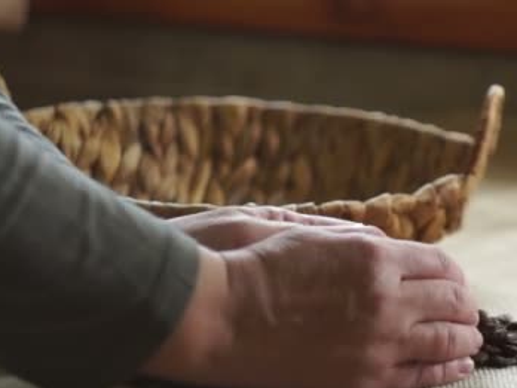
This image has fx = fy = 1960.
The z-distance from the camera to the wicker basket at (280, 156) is 1.46 m.
